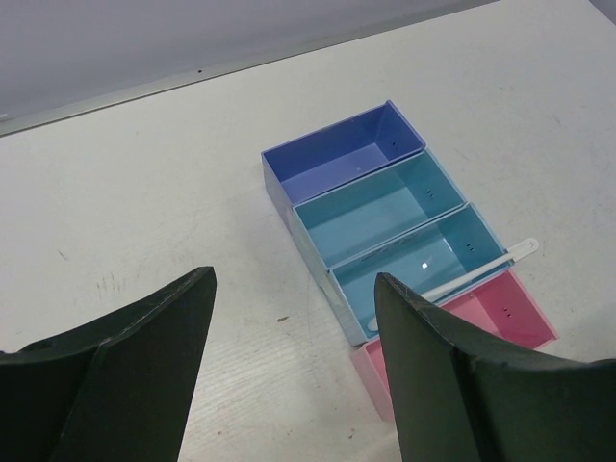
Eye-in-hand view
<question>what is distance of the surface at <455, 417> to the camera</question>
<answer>The camera depth at the surface at <455, 417> is 0.067m.</answer>
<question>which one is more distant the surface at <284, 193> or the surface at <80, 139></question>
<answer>Between the surface at <284, 193> and the surface at <80, 139>, the greater distance from the camera belongs to the surface at <80, 139>.</answer>
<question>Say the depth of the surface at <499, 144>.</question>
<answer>Along the camera's viewing axis, the surface at <499, 144> is 0.517m out.</answer>
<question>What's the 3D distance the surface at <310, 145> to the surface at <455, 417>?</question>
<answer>The estimated distance from the surface at <455, 417> to the surface at <310, 145> is 0.392m.</answer>
